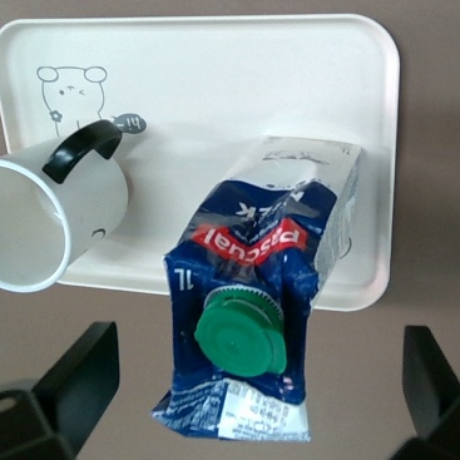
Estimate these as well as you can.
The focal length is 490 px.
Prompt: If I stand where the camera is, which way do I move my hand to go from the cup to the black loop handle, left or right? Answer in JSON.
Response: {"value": "right"}

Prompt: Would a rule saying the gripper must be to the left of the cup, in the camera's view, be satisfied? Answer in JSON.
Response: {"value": "no"}

